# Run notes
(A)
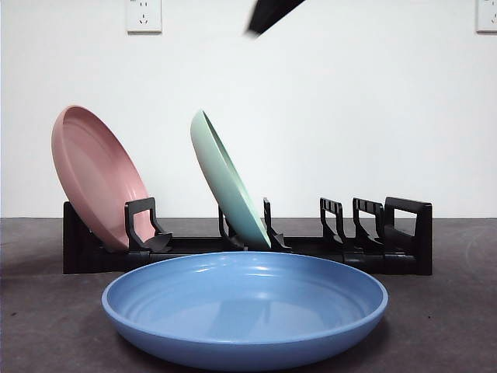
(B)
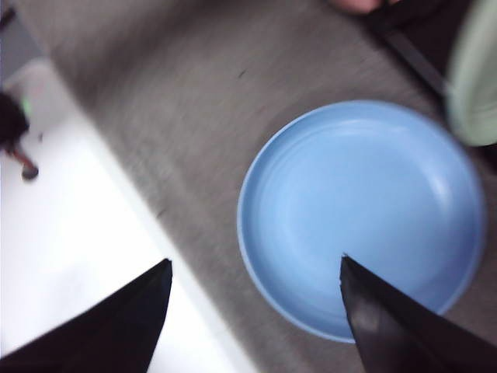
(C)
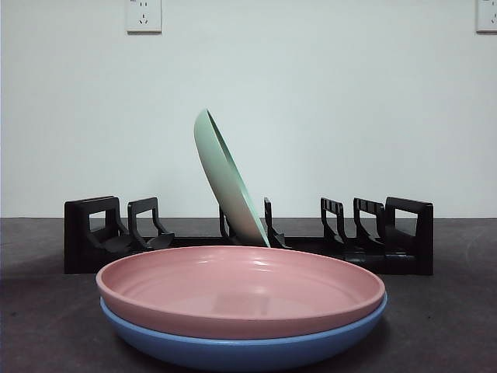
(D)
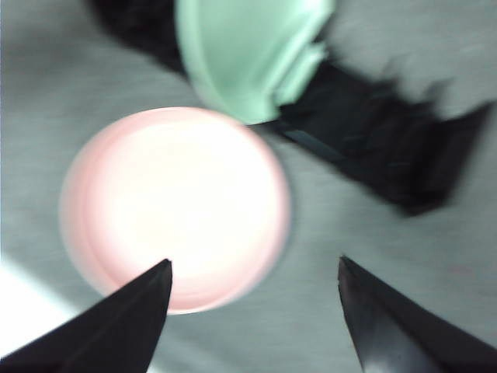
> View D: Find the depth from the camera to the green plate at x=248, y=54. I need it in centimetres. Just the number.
34.4
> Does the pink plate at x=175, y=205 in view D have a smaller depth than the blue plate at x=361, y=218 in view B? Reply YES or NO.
NO.
